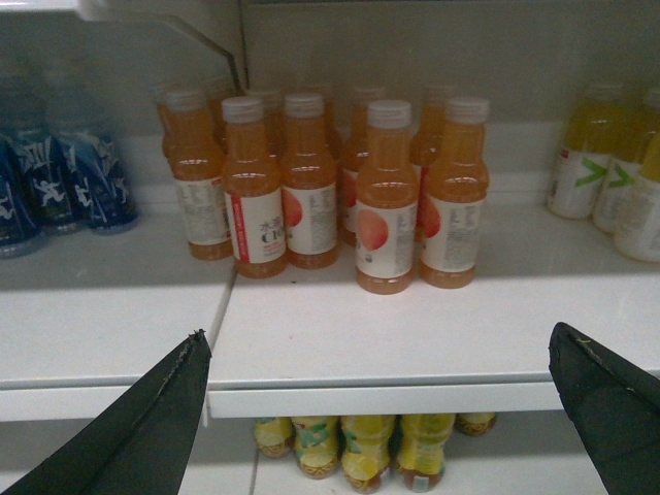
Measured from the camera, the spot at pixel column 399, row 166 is 0.397 m away.
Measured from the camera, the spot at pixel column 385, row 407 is 0.362 m away.
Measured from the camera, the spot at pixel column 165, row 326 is 0.408 m away.
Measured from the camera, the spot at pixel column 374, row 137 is 0.387 m away.
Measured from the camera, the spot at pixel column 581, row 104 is 0.572 m away.
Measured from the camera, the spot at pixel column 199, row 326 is 0.407 m away.
